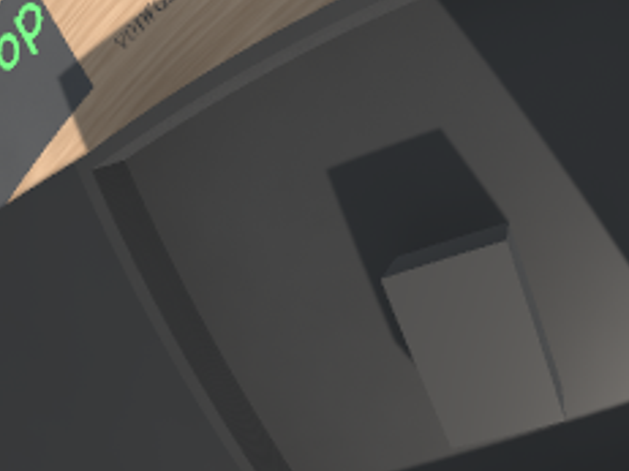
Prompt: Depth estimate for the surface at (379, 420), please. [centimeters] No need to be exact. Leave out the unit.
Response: 21

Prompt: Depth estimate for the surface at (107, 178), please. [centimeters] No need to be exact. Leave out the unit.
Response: 21

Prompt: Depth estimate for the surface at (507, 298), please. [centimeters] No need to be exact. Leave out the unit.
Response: 16

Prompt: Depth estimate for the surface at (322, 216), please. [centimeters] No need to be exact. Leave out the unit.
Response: 20

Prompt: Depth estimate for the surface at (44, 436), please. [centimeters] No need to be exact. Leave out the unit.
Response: 28

